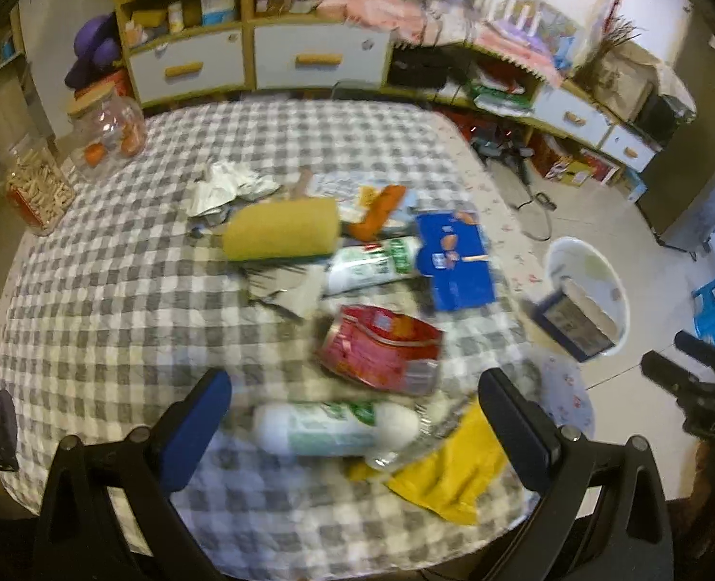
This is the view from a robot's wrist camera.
What's the depth of the checkered-cloth table at (126,293) in this frame, in millimetres? Answer in a sentence.
From the lens, the checkered-cloth table at (126,293) is about 220 mm away.

What's the depth of the point at (150,109) in this frame, in millimetres? Answer in a sentence.
From the lens, the point at (150,109) is about 646 mm away.

What's the depth of the point at (129,224) in this frame, in millimetres? Answer in a sentence.
From the lens, the point at (129,224) is about 258 mm away.

